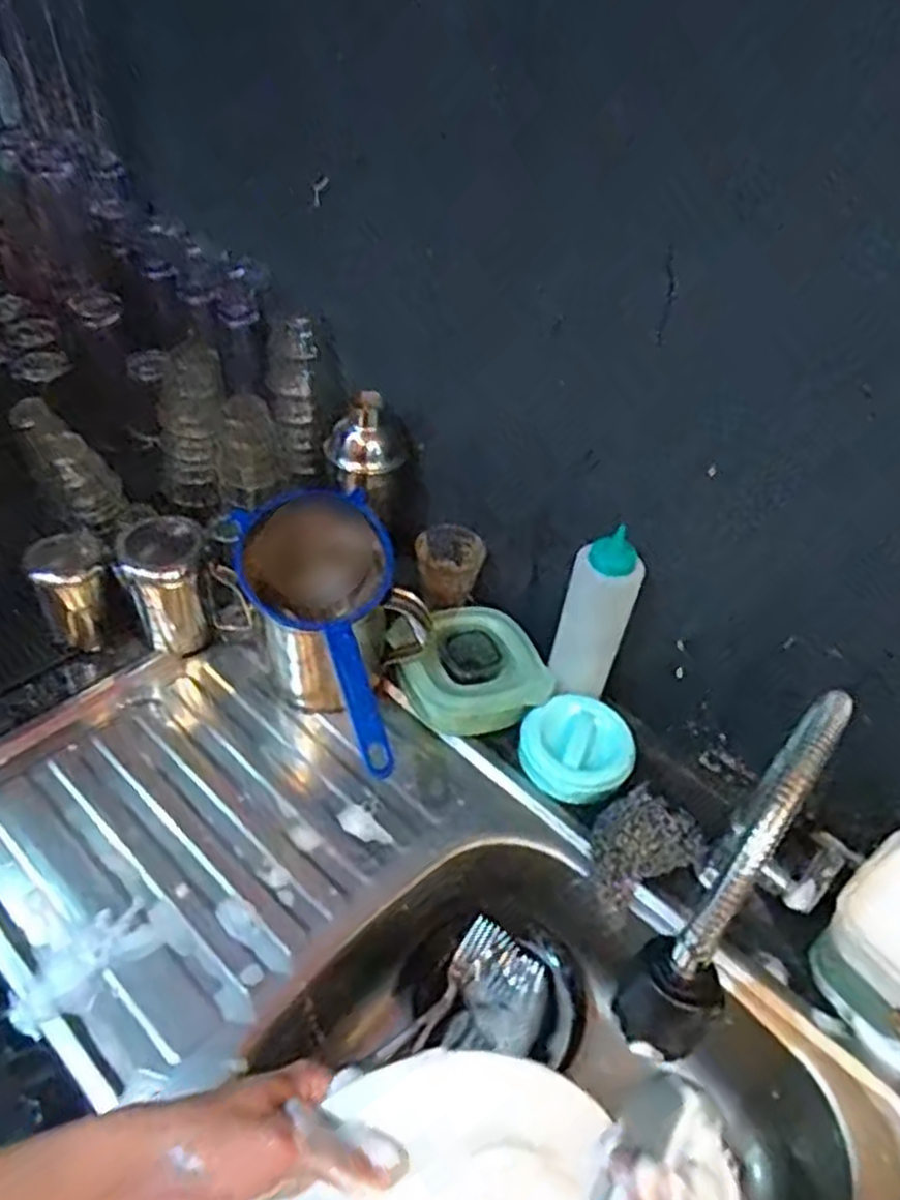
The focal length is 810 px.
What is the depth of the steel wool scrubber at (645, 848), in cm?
66.8
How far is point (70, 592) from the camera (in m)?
0.743
